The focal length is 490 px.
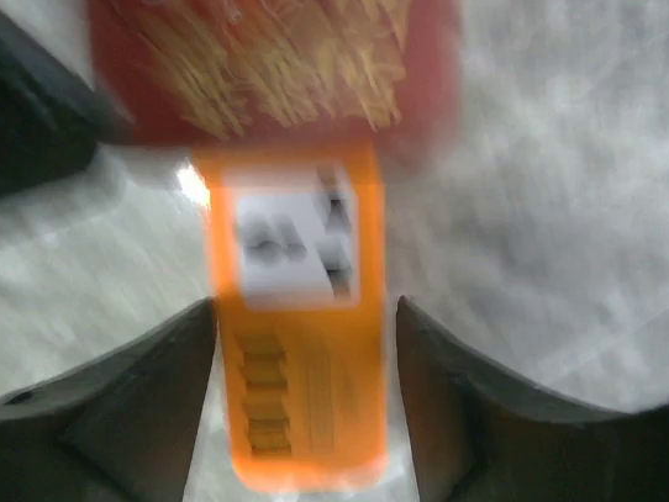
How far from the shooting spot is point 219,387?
18.9cm

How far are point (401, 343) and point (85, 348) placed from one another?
133mm

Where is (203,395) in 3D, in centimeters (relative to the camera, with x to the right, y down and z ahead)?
(-3.7, 4.1, 13.5)

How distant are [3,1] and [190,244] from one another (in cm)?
10.8

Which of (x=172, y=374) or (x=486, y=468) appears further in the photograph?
(x=172, y=374)

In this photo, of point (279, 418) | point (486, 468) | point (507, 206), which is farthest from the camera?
point (507, 206)

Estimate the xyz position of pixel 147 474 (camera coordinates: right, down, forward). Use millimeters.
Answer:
(-37, 44, 94)

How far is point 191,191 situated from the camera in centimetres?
17.3

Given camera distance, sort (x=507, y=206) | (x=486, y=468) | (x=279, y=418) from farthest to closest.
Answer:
(x=507, y=206) → (x=279, y=418) → (x=486, y=468)

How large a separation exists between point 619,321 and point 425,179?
0.080 meters

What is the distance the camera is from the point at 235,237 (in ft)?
0.416

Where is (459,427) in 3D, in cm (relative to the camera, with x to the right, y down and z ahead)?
(2.0, 2.9, 7.9)

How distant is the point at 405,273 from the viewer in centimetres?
16.8

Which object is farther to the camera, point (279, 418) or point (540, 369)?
point (540, 369)

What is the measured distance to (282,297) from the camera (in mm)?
130

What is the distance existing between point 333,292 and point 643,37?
11.8cm

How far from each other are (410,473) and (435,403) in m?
0.104

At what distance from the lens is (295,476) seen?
0.144 m

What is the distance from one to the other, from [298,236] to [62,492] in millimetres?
77

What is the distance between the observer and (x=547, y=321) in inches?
6.50

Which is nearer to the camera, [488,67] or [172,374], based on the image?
[172,374]

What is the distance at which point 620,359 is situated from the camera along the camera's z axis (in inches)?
6.48

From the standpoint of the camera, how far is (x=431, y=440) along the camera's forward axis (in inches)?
3.92
